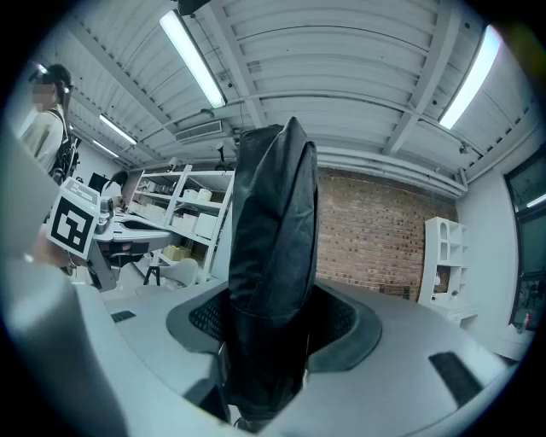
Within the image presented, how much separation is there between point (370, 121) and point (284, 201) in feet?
6.822

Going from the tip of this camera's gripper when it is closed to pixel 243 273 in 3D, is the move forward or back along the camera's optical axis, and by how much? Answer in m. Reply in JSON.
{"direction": "back", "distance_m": 0.041}

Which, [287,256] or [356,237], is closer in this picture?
[287,256]

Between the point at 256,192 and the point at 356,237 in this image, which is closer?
the point at 256,192

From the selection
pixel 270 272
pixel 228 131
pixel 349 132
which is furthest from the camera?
pixel 228 131

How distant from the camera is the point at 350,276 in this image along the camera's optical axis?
1.423 metres

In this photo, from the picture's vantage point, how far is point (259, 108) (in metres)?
1.410

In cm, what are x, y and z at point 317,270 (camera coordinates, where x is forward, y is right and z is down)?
(154.3, 58.1, 68.3)

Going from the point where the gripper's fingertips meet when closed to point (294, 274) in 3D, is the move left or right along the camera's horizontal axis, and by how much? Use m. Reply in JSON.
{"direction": "right", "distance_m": 0.019}

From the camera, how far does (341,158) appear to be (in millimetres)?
1573

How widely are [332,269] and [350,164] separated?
1.460 meters

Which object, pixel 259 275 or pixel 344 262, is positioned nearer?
pixel 259 275

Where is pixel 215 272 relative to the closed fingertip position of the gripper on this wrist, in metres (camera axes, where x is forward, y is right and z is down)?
(1.091, -0.576, 0.515)

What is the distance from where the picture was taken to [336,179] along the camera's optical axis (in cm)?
179.2

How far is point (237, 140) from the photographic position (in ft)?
6.157

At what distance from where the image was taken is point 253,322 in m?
0.062

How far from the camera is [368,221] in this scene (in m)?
1.535

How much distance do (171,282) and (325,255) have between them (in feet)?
6.469

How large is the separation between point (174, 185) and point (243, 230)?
7.633ft

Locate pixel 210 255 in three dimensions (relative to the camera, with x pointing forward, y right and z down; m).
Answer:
(1.214, -0.634, 0.393)

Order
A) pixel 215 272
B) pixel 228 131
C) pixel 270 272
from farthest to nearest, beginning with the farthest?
pixel 228 131
pixel 215 272
pixel 270 272

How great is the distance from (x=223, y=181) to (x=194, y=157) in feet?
5.454

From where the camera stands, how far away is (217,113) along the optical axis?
5.373 feet

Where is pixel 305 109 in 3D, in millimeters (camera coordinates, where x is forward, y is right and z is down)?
(1370, 432, -1398)

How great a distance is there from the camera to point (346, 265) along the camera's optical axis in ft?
4.826

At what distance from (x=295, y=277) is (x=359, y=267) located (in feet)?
6.081

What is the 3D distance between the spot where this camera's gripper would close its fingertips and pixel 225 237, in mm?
1269
